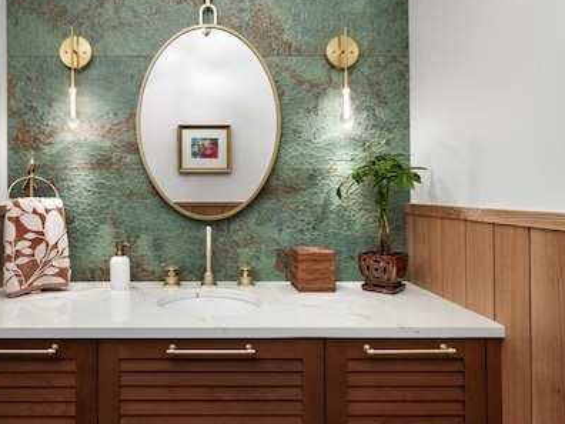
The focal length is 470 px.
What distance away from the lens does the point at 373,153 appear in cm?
199

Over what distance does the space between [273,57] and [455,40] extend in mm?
662

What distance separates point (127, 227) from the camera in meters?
1.85

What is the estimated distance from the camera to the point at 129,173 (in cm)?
185

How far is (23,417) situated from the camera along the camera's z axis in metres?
1.22

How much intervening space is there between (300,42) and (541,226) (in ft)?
3.72

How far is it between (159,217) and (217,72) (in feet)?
2.08

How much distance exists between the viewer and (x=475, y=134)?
1564mm

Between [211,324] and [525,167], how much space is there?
3.01ft

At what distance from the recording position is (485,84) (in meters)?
1.50

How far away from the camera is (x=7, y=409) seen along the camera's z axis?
1.21 metres

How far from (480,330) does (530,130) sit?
0.54 m

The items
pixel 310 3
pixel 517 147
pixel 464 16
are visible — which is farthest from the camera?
pixel 310 3

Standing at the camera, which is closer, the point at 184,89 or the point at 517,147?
the point at 517,147

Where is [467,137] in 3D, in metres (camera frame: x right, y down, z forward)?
(0.58, -0.24, 1.61)

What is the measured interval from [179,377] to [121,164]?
93 centimetres

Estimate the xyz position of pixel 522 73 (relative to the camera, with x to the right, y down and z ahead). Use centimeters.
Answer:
(62, -37, 133)

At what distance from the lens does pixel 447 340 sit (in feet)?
4.48

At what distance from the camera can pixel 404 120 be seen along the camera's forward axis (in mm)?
2006

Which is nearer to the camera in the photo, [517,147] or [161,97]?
[517,147]

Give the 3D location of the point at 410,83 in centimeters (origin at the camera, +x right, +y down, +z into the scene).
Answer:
(51, -52, 200)

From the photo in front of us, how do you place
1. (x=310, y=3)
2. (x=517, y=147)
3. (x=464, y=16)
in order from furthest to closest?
(x=310, y=3), (x=464, y=16), (x=517, y=147)

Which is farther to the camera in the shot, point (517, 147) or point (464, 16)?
point (464, 16)
